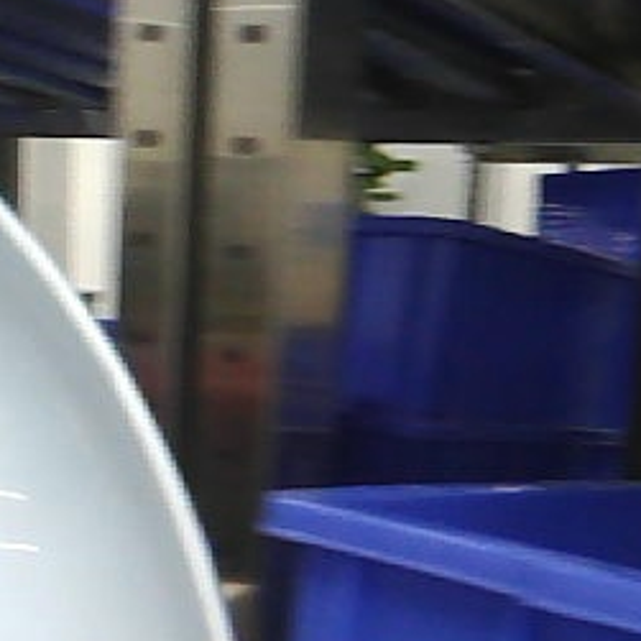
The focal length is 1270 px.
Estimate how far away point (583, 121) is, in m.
1.193
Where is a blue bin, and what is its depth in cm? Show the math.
Position in the image: (481, 325)
Edges: (481, 423), (498, 232)
Apparent size = sqrt((498 - 481)**2 + (423 - 232)**2) = 192 px
Physical size ~ 15.0 cm
Distance from the camera = focal length * physical size / apparent size = 1270 * 15.0 / 192 = 99.2 cm
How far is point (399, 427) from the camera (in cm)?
95.8
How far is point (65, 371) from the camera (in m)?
0.160
